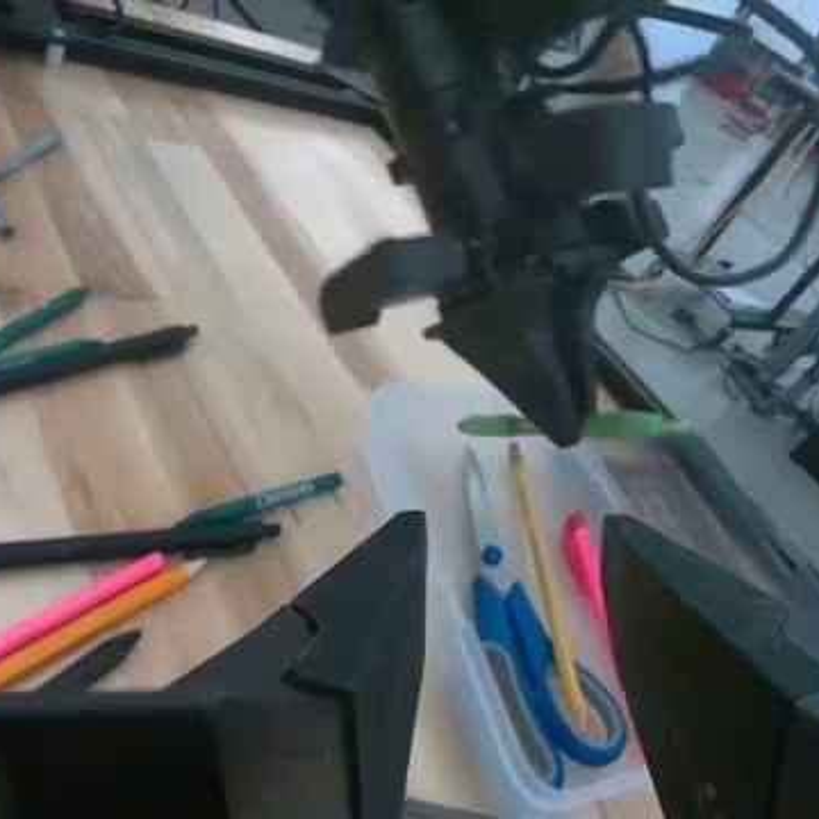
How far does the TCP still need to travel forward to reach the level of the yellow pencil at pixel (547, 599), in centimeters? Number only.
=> 21.1
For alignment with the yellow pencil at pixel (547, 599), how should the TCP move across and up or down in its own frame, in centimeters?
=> 3.9 right; 15.5 down
